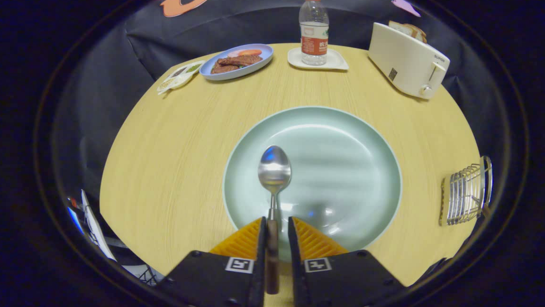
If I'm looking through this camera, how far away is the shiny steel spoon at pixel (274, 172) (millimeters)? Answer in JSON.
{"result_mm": 171}

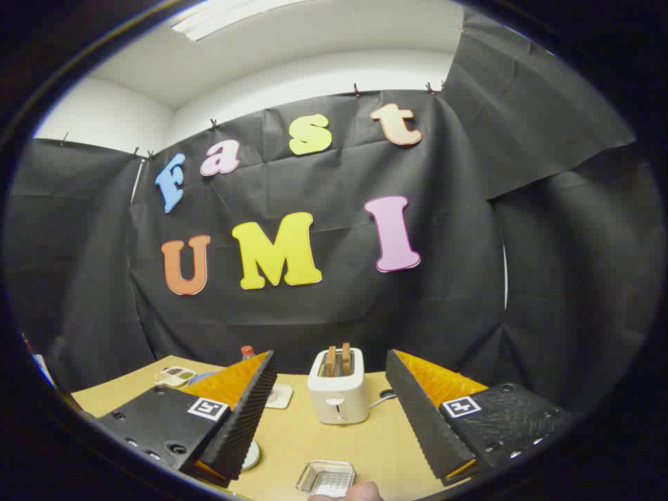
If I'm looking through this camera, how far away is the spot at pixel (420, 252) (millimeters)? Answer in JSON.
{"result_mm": 771}

